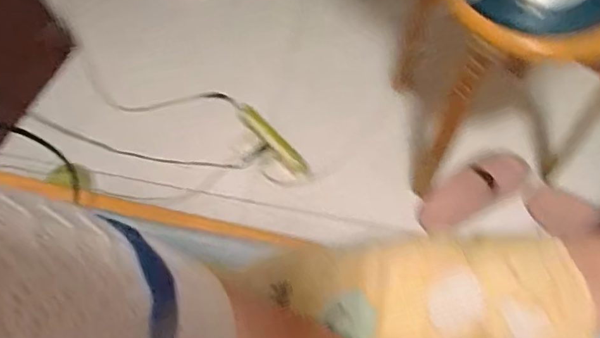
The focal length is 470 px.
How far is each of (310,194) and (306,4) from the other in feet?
1.705

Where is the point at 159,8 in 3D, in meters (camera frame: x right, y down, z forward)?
(-0.369, -0.423, 1.315)

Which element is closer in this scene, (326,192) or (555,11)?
(555,11)

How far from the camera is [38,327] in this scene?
0.151 meters

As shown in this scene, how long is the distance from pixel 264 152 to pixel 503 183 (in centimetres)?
51.6

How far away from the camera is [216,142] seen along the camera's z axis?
1070mm

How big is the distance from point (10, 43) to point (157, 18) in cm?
35.8

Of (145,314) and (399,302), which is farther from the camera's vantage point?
(399,302)

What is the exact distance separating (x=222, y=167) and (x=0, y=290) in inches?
35.98

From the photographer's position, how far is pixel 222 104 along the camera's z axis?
111.9cm

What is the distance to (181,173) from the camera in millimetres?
1057

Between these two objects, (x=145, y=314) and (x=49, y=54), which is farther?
(x=49, y=54)

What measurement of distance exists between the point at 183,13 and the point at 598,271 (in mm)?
1141

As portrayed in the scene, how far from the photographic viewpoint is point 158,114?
1150mm

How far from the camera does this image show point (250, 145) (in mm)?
1052

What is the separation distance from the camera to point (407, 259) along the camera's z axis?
42.4cm

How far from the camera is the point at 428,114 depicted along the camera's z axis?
40.47 inches

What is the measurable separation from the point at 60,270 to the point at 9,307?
0.85 inches

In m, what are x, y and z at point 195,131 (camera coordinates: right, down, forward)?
(-0.235, -0.083, 1.095)

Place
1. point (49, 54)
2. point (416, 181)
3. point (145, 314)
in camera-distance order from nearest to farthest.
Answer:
point (145, 314) → point (416, 181) → point (49, 54)

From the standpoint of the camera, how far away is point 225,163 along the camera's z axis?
1059mm

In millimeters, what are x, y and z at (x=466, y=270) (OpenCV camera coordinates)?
(153, 93, 420)

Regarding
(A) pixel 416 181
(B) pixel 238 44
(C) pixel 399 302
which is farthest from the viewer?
(B) pixel 238 44
